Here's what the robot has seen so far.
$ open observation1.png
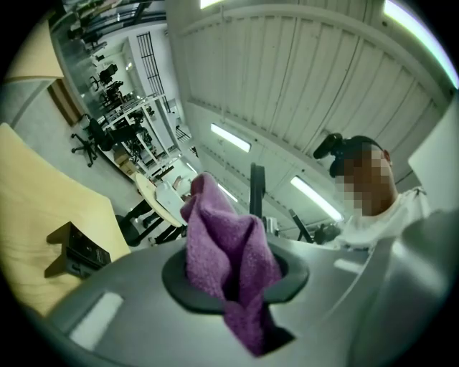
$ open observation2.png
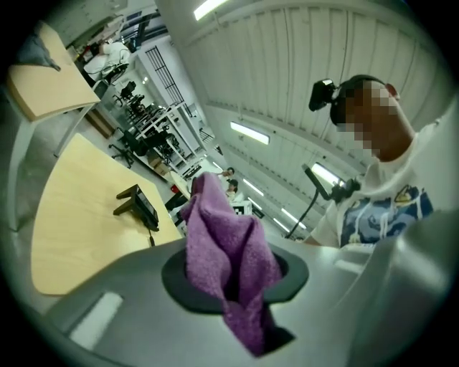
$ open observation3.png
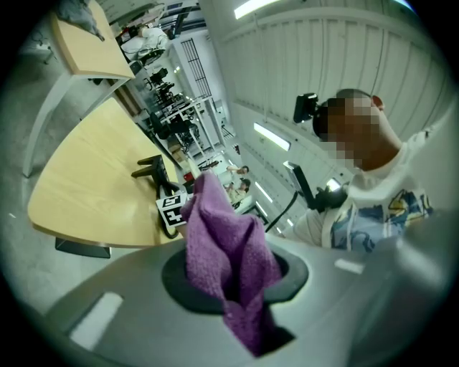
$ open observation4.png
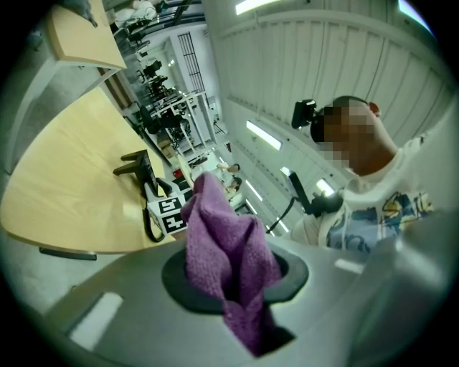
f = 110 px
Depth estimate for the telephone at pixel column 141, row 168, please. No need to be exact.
0.3m
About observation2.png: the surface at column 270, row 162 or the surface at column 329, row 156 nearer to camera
the surface at column 329, row 156
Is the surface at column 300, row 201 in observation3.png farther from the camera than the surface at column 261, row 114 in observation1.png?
yep
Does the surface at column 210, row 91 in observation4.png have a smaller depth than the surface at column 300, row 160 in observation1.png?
nope
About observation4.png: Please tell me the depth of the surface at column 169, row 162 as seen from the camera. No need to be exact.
3.1m
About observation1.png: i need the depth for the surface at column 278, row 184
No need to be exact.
2.4m
